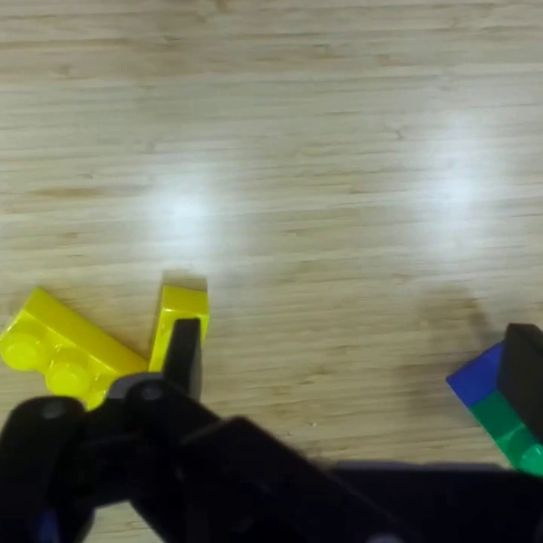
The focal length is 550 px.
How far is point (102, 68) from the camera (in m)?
0.329
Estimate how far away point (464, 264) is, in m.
0.404
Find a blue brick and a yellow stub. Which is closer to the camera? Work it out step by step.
Blue brick: pixel (473, 379), depth ≈ 42.4 cm
Yellow stub: pixel (184, 304), depth ≈ 35.8 cm
Depths: 35.8 < 42.4
Closer: yellow stub
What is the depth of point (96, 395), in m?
0.350
